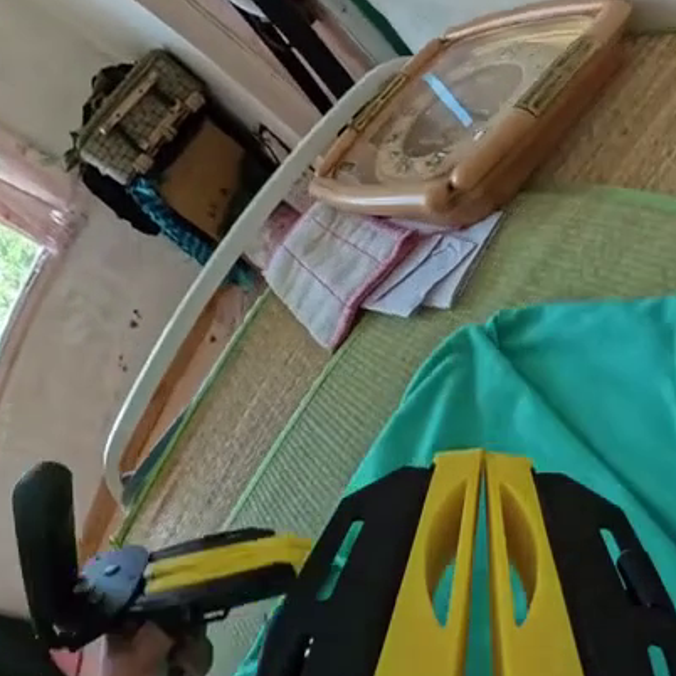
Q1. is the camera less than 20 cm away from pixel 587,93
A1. Nope.

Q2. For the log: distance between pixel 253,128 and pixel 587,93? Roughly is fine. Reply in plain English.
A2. The distance separating pixel 253,128 and pixel 587,93 is roughly 194 cm.

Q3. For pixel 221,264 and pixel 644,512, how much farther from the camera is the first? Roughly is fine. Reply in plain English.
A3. Relative to the camera, pixel 221,264 is deeper than pixel 644,512 by 63 cm.

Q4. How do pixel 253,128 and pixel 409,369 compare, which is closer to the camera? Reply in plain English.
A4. Measured from the camera, the closer of pixel 253,128 and pixel 409,369 is pixel 409,369.

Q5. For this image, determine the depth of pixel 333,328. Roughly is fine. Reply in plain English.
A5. From the look of it, pixel 333,328 is 57 cm from the camera.

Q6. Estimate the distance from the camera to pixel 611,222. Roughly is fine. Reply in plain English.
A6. Measured from the camera, pixel 611,222 is 35 cm away.

